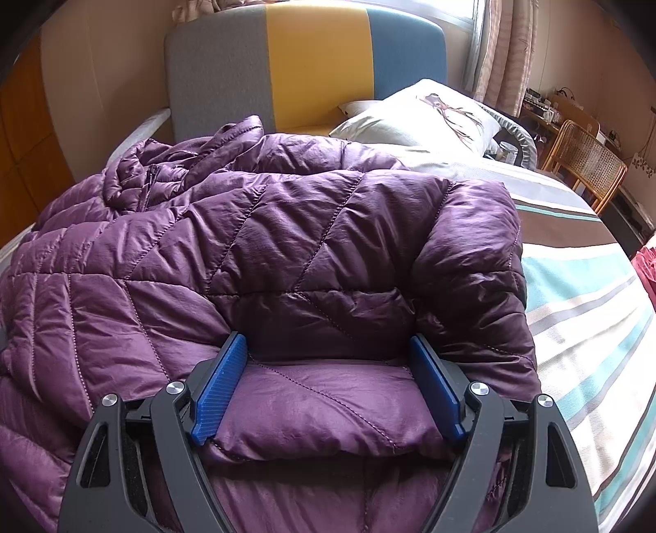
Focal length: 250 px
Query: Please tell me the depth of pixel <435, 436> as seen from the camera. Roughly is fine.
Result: The depth is 6 cm.
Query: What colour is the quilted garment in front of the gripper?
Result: The quilted garment is purple.
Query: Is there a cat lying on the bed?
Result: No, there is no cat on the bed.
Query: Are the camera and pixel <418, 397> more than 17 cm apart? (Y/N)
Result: N.
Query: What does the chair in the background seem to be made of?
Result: It seems to be made of wood with a woven cane back.
